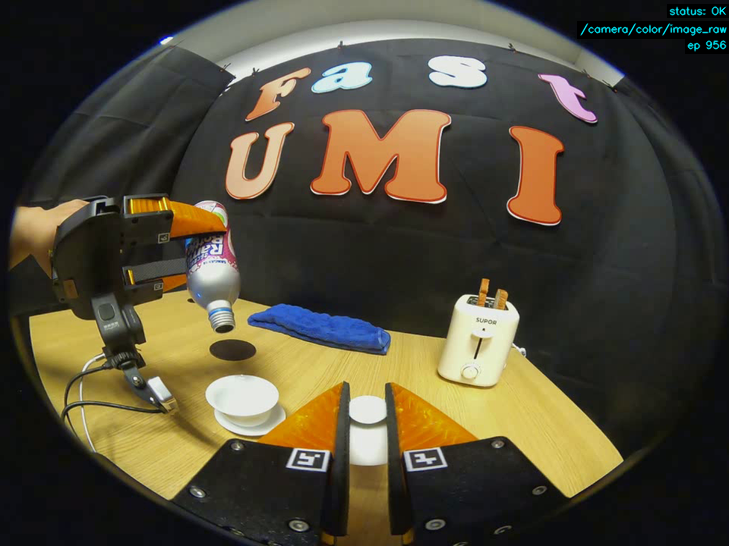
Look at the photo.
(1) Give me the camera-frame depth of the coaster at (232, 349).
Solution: 0.414 m
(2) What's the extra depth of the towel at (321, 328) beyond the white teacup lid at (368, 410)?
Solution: 0.441 m
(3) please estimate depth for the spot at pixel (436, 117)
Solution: 0.484 m
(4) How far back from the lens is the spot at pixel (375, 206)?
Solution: 0.587 m
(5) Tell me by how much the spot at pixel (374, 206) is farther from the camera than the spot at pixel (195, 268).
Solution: 0.383 m
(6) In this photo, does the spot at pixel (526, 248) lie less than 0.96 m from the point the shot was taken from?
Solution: yep
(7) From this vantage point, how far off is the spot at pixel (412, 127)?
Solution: 0.511 m
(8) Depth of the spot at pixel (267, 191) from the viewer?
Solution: 0.687 m
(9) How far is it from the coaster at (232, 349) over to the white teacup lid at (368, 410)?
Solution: 0.415 m
